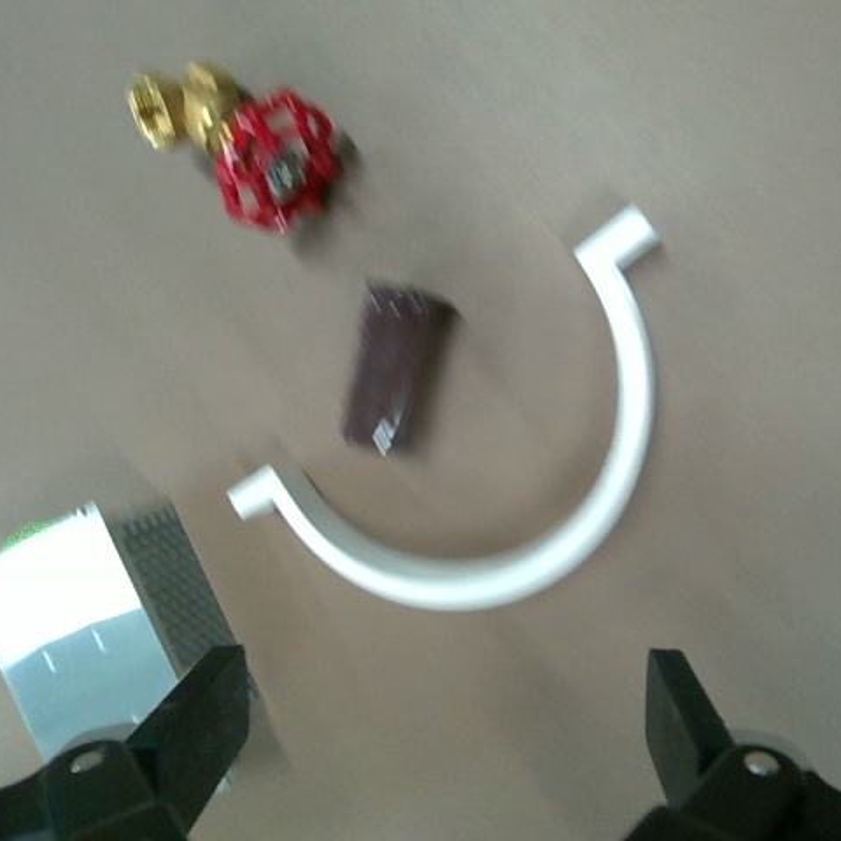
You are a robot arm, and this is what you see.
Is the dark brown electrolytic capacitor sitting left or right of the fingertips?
left
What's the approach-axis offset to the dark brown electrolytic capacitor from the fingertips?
10.1 centimeters
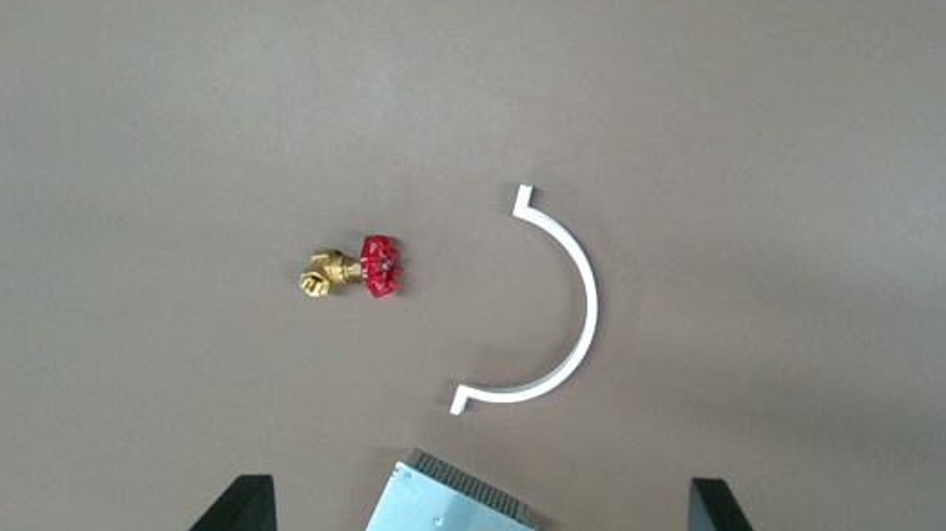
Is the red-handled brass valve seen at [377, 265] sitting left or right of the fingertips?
left
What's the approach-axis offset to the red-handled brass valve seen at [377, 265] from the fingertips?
39.2 centimeters
